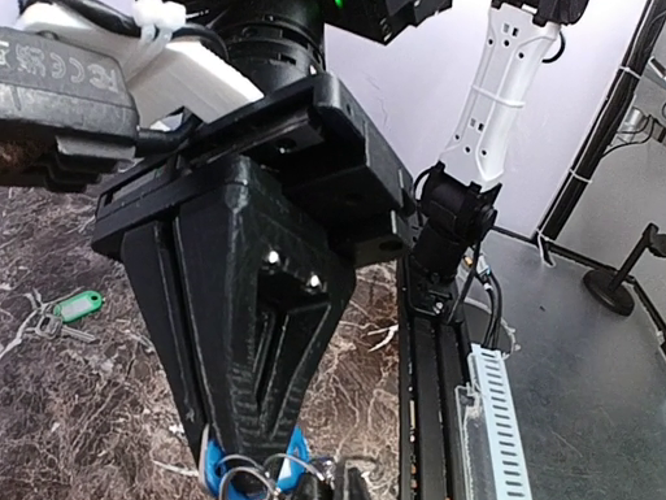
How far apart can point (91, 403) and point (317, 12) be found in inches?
11.67

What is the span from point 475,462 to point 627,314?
513mm

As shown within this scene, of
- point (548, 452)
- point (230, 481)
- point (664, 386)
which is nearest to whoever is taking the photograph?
point (230, 481)

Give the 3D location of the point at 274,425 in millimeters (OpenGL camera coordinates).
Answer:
(-16, -50, -119)

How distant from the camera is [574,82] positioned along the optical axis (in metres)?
0.613

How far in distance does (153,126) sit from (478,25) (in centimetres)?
62.5

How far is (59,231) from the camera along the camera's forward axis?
0.415m

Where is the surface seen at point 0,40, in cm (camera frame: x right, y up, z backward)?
(-6.1, 3.9, -6.0)

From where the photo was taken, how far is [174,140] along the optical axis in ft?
0.393

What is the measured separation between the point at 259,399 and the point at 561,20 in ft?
1.306

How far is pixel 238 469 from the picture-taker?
0.341ft

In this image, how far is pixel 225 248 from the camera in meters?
0.107

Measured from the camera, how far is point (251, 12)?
0.156 metres

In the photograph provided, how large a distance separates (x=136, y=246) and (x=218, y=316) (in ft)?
0.123

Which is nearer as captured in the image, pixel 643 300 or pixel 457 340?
pixel 457 340

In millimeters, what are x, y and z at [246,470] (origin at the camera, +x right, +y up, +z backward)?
(-22, -57, -105)

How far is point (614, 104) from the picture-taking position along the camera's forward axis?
60.3 centimetres

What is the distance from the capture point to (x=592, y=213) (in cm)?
87.1

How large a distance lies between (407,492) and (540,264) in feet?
1.712

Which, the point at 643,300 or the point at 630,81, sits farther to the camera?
the point at 643,300

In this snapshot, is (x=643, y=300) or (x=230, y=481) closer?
(x=230, y=481)

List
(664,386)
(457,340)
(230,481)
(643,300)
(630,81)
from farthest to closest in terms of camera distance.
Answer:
(643,300), (630,81), (664,386), (457,340), (230,481)

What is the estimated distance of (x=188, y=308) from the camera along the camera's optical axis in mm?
112
